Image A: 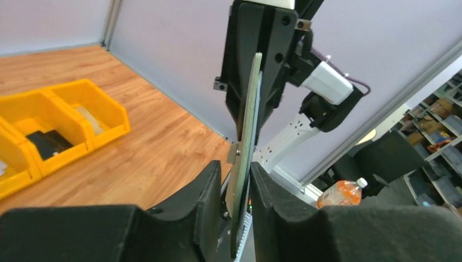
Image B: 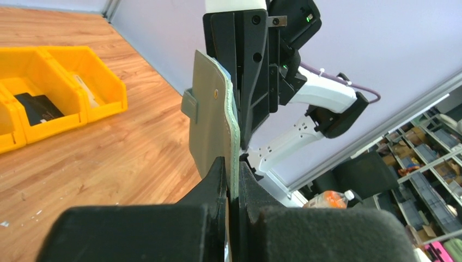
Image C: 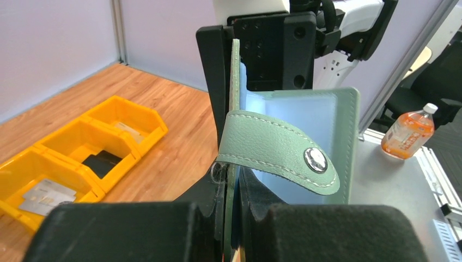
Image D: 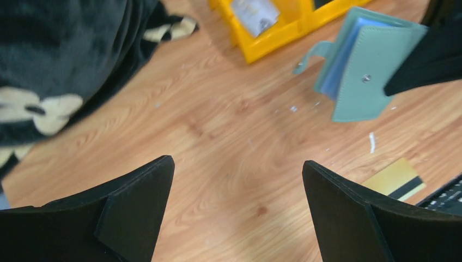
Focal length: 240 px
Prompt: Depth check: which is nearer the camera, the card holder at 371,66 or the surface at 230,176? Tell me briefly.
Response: Closer: the card holder at 371,66

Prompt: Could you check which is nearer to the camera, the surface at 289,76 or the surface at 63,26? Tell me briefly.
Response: The surface at 63,26 is closer to the camera.

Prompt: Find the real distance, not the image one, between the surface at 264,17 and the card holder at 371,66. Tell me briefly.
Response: Around 25.3 cm.

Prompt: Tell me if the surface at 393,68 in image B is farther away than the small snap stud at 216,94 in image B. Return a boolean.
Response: True

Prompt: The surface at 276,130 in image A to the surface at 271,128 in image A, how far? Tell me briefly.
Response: I get 1.8 cm.

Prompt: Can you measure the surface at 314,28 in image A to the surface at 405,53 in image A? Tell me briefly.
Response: The distance is about 27.7 cm.

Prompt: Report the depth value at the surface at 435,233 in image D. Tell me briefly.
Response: 5.0 cm from the camera.

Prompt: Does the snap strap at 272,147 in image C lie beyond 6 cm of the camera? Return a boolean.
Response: True

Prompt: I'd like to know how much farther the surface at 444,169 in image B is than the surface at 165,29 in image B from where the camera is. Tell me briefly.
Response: About 314.7 cm further away.

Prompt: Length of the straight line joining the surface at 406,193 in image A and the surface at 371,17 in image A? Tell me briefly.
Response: Around 448.4 cm.

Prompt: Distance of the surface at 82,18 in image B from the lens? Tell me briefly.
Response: Around 77.7 cm.

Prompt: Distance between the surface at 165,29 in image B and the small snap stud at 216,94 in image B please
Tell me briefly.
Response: Just about 86.4 cm.

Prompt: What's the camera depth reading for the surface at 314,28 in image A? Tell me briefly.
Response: I'd estimate 73.6 cm.

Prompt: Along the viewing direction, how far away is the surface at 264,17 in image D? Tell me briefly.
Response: Approximately 42.6 cm.

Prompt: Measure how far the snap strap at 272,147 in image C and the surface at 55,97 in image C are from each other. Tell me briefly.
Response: My estimate is 87.0 cm.

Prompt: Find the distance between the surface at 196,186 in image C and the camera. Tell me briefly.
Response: 9.5 cm from the camera.

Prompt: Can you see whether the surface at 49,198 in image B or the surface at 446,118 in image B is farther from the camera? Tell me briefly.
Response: It would be the surface at 446,118 in image B.

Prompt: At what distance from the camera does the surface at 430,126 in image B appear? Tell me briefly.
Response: Roughly 485.3 cm from the viewpoint.

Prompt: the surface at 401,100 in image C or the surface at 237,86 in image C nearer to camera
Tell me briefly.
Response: The closer one is the surface at 237,86 in image C.

